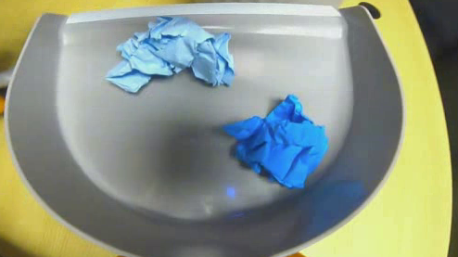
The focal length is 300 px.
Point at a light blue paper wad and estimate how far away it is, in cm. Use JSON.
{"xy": [171, 50], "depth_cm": 17.0}
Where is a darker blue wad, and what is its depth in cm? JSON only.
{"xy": [281, 141], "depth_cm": 15.3}
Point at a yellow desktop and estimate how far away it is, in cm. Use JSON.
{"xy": [409, 200], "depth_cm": 28.0}
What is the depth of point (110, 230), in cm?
12.0
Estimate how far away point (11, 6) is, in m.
0.383
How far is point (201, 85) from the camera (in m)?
0.173
